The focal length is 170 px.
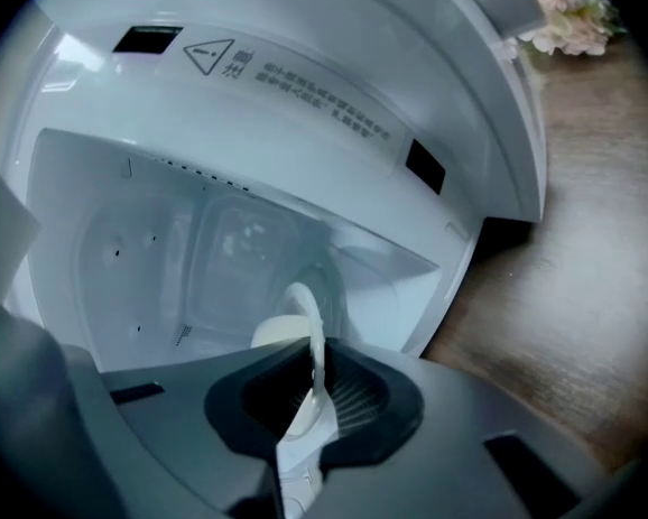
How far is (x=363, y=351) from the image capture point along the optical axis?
83mm

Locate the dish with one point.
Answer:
(315, 332)

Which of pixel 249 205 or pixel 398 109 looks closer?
pixel 398 109

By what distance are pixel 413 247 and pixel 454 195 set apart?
0.033 m

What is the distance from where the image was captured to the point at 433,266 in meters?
0.076

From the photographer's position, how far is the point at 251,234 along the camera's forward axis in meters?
0.289

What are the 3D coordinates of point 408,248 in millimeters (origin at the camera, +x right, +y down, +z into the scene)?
(33, -4, 63)

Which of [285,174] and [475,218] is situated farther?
[475,218]

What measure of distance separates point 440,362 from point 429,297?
0.207 ft

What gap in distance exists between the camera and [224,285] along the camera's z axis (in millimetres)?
301

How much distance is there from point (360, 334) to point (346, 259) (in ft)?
0.228

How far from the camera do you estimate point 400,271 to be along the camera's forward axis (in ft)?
0.316

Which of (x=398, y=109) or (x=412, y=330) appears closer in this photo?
(x=398, y=109)

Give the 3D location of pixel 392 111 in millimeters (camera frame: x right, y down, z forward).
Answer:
(22, -47, 41)

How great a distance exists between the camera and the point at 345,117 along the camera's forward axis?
39 millimetres

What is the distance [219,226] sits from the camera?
0.877 feet

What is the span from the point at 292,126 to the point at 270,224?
26.9 centimetres

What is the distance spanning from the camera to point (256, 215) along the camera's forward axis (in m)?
0.277
